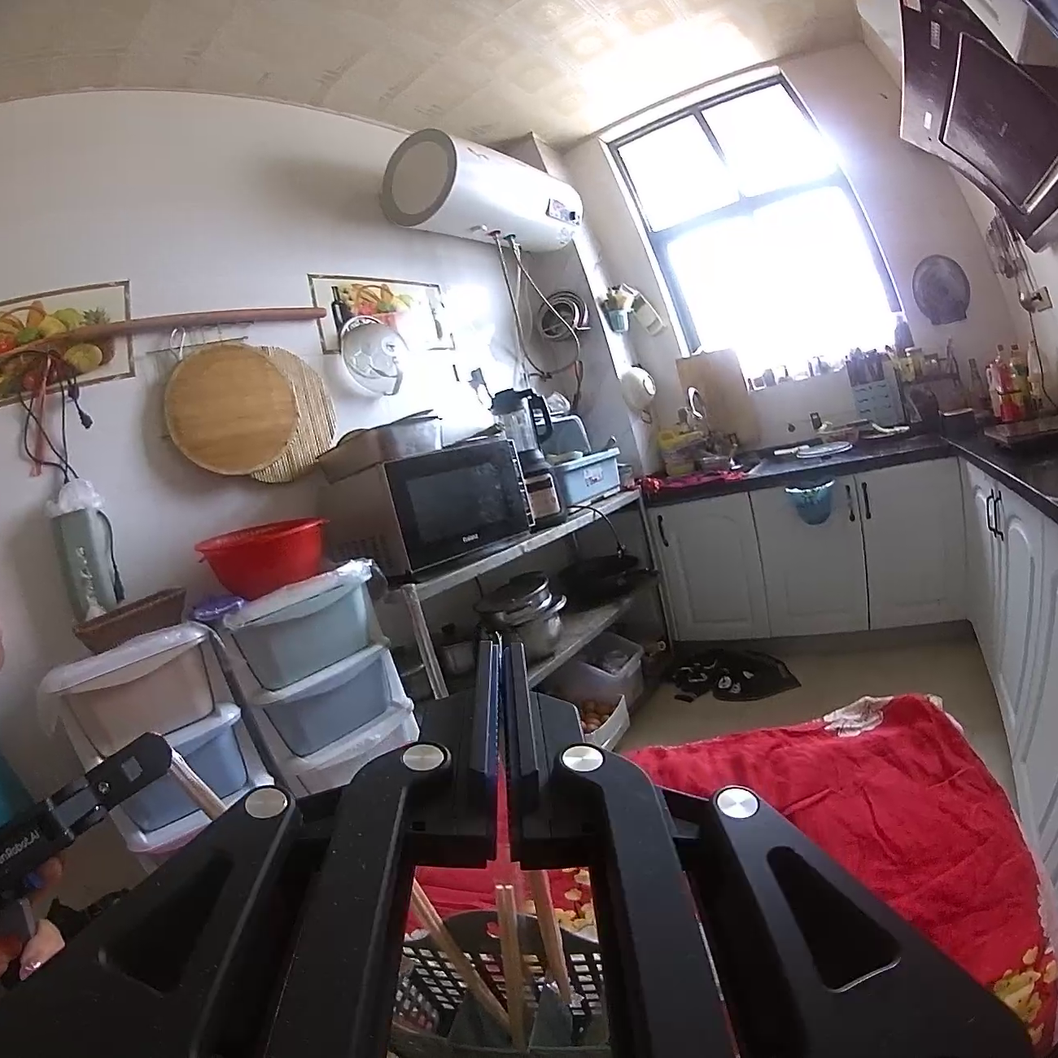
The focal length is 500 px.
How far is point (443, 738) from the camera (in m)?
0.087
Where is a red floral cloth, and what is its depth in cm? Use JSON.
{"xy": [885, 784], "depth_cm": 33.7}
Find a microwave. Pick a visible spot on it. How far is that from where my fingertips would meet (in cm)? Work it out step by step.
Where the fingertips would meet: pixel (503, 673), depth: about 12.9 cm
Microwave: pixel (447, 504), depth: about 116.9 cm
Ahead = object depth - fingertip depth = 116.9 - 12.9 = 104.0 cm
Right of the fingertips: about -12.3 cm
Down from the fingertips: about -10.9 cm
Total distance = sqrt(ahead^2 + right^2 + down^2) = sqrt(104.0^2 + (-12.3)^2 + (-10.9)^2) = 105.3 cm
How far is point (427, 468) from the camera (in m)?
1.142
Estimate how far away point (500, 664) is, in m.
0.113
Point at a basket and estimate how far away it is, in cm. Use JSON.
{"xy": [158, 611], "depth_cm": 75.4}
